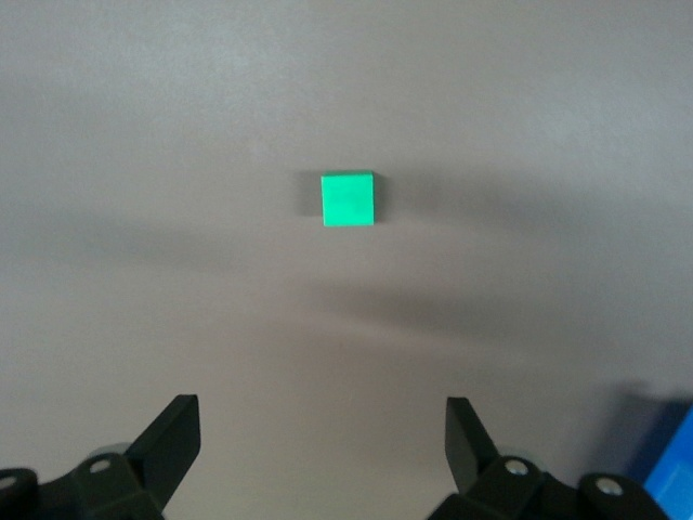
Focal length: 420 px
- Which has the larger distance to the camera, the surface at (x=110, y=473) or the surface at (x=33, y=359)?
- The surface at (x=33, y=359).
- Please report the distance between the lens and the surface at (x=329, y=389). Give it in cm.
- Approximately 36.2 cm.
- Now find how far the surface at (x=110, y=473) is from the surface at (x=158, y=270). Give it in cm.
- Approximately 25.3 cm.
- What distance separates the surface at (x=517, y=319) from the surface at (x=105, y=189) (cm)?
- Approximately 33.3 cm.
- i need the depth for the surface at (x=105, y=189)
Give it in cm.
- Approximately 31.1 cm.
